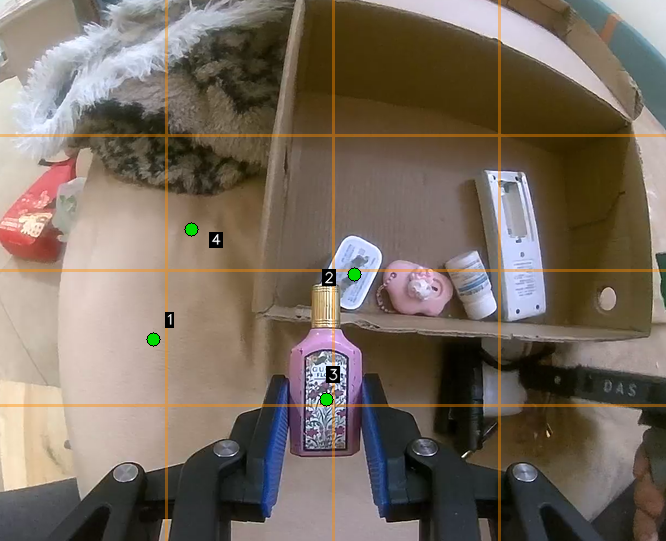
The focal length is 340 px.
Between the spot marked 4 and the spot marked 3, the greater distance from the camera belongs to the spot marked 4.
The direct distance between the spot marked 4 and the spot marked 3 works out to 19cm.
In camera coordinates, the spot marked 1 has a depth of 20cm.
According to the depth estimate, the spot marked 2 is 20cm from the camera.
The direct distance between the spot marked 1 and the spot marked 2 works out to 14cm.
